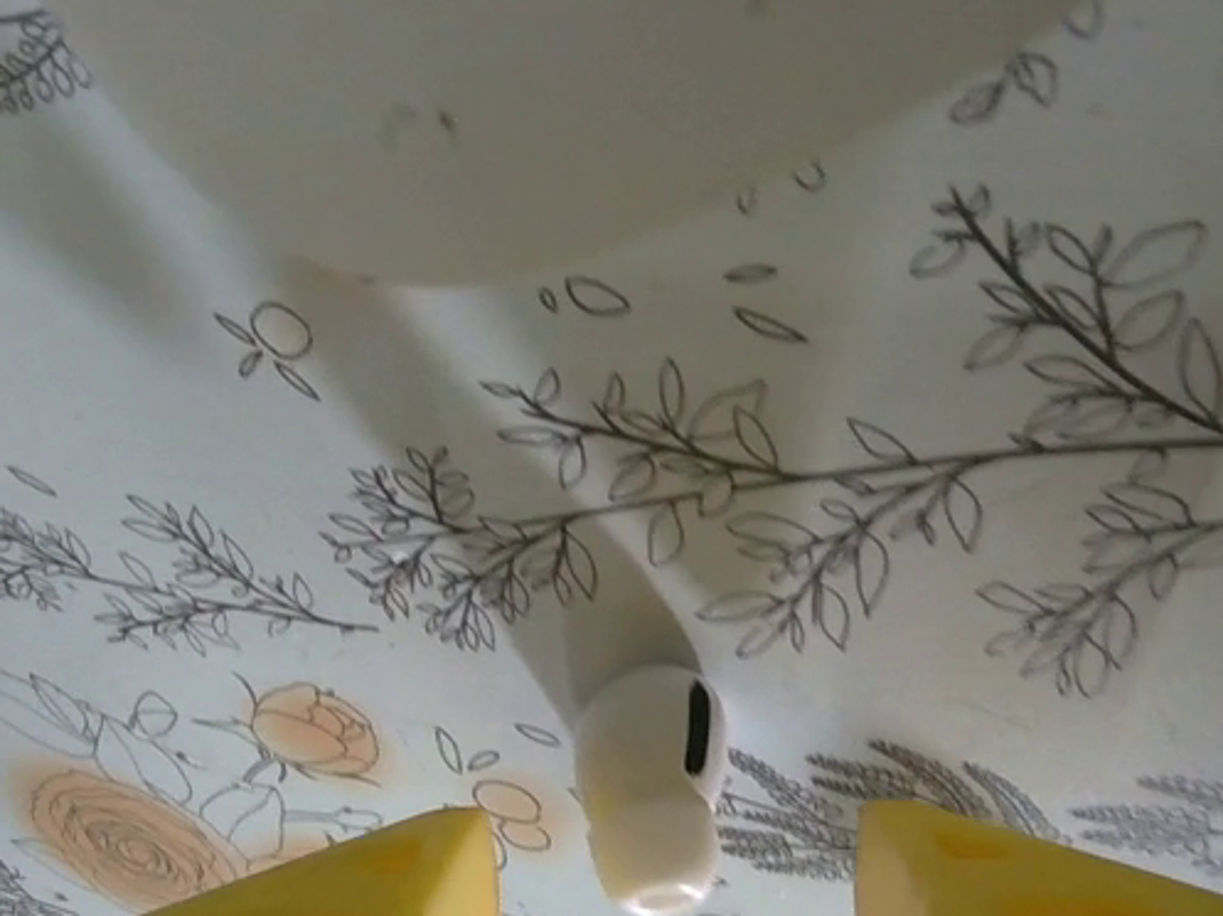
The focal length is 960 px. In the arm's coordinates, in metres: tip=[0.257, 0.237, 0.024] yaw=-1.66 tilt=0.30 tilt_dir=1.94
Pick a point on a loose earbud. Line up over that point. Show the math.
Loose earbud: at (653, 786)
Going straight down, the gripper lands at: (678, 850)
Offset right in the image ~ -0.003 m
Offset up in the image ~ 0.006 m
Image right, in the arm's axes = (cos(yaw), sin(yaw)) = (cos(-1.66), sin(-1.66)) = (-0.089, -0.996)
Image up, in the arm's axes = (-sin(yaw), cos(yaw)) = (0.996, -0.089)
Move = offset right * image right + offset up * image up = -0.003 * (-0.089, -0.996) + 0.006 * (0.996, -0.089) = (0.006, 0.002) m
Goal = tip + move = (0.257, 0.237) + (0.006, 0.002) = (0.263, 0.239) m
Length of the move = sqrt(0.006**2 + 0.002**2) = 0.006 m
Lined up before moving (within 0.02 m)? 0.006 < 0.02, so yes
